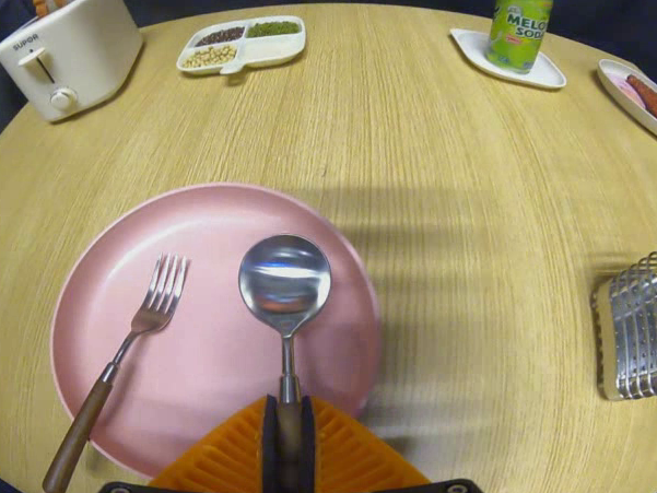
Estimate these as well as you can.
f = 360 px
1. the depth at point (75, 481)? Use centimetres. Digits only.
14.1
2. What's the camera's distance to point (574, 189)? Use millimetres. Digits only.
260
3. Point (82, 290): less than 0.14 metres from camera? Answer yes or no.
No
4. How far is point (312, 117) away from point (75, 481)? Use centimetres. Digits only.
39.1
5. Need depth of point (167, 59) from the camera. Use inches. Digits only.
16.1
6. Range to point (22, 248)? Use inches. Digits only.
9.8
